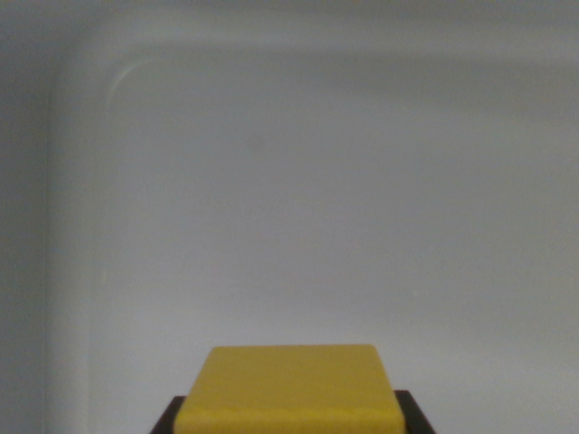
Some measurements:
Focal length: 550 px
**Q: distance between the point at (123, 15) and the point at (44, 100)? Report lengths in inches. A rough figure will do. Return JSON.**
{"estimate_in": 3}

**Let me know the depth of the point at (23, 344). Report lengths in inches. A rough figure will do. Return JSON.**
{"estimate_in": 16}

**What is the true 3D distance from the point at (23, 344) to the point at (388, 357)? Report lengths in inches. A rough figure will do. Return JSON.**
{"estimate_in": 11}

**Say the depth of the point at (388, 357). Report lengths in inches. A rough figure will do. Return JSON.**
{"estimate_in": 17}

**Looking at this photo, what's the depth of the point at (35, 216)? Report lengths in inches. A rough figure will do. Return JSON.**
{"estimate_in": 16}

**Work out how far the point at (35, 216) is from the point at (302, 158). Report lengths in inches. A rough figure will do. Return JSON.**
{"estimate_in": 8}

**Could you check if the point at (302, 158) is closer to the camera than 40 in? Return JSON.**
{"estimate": true}

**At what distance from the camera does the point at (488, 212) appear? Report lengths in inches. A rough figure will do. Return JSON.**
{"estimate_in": 16}

